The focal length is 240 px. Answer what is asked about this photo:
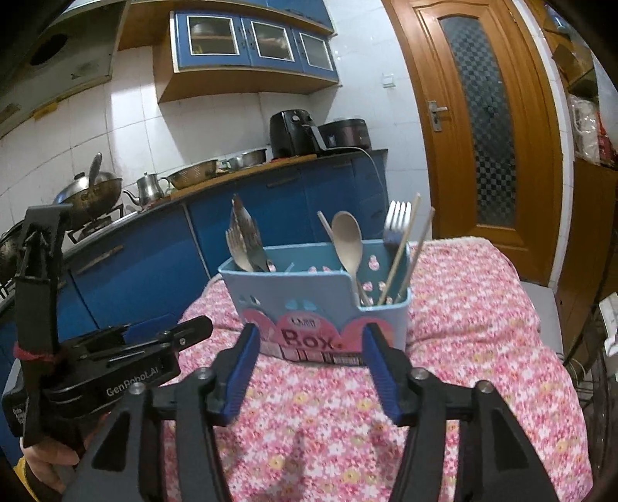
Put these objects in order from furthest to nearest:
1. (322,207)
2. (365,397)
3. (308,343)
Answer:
(322,207) > (308,343) > (365,397)

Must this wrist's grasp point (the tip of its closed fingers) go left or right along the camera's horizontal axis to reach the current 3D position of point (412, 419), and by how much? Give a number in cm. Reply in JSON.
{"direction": "right", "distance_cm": 3.1}

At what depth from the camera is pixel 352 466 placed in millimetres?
132

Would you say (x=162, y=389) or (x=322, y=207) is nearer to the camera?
(x=162, y=389)

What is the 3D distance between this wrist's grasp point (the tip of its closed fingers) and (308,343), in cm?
10.8

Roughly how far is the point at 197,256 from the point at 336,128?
1.072 m

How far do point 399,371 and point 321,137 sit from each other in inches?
47.29

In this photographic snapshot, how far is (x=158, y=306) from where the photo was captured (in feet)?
1.857

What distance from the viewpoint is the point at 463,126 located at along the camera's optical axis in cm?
90.4

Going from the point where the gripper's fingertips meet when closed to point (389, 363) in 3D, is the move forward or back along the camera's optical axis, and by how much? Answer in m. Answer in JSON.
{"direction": "back", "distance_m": 0.047}

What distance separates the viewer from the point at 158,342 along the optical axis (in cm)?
11.8

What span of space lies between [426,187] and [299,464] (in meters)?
1.504

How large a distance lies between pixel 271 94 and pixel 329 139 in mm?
519

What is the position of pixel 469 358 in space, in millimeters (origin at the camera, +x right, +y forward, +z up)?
(167, 194, -94)

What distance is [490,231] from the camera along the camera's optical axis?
3.529ft

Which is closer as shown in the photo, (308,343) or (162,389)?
(162,389)

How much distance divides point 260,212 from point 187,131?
2.278ft

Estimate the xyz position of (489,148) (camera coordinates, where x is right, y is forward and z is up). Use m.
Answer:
(0.965, 0.875, 0.649)

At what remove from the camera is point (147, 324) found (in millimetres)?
175

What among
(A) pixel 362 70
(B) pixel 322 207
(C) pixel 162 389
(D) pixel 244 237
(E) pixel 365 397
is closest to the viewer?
(C) pixel 162 389

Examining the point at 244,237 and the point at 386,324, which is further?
the point at 244,237

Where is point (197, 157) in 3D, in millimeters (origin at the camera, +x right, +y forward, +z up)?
(-569, 1015, 565)

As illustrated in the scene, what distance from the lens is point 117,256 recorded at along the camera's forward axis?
46.2cm

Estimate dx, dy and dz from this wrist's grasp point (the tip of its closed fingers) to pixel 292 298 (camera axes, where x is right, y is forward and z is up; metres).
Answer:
(-0.016, 0.083, 0.010)

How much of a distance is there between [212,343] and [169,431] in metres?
0.147

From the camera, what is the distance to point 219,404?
60 mm

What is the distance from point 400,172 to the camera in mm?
1345
